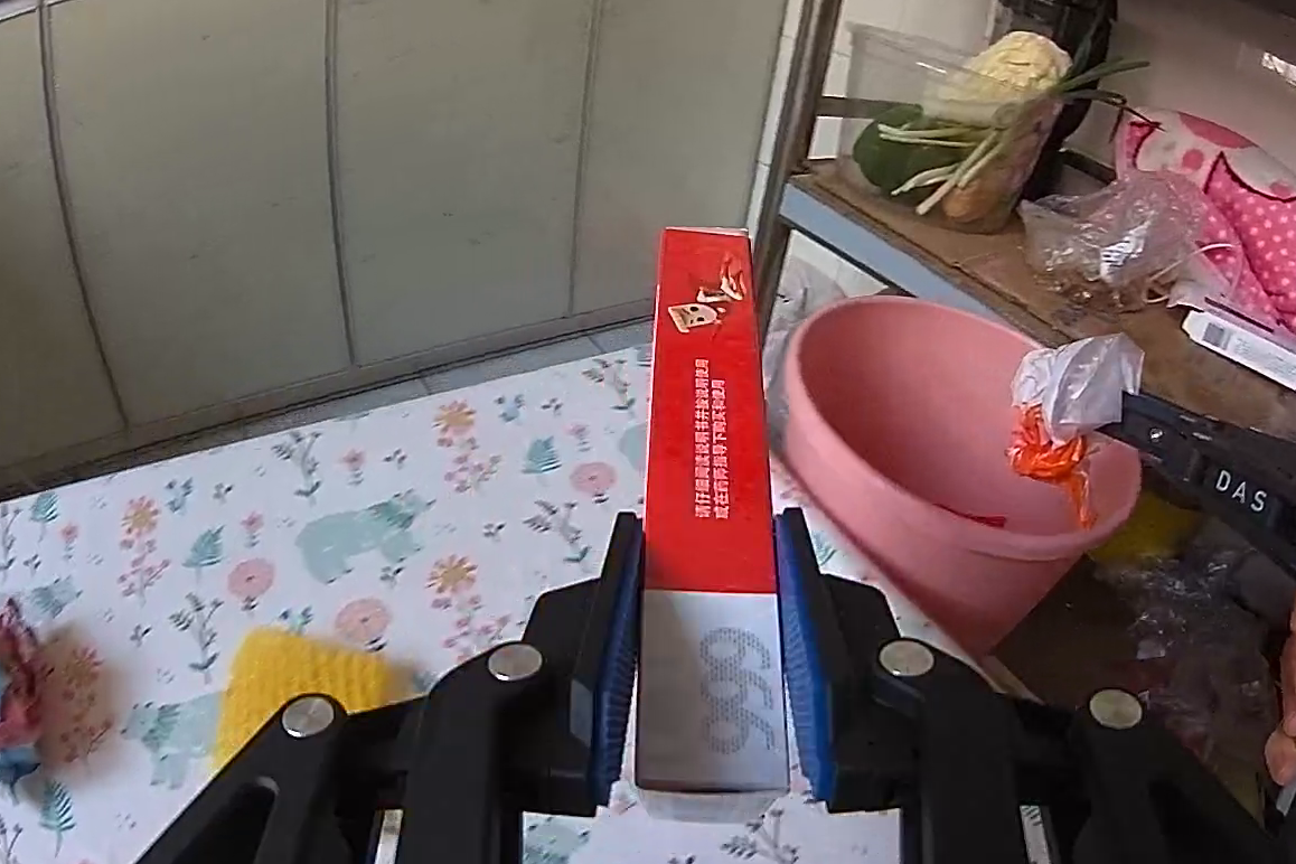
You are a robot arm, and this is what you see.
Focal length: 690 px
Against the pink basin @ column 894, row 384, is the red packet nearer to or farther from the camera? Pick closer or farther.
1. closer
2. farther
1
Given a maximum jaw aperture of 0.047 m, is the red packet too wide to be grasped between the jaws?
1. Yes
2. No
2
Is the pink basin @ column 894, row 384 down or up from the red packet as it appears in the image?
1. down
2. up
2
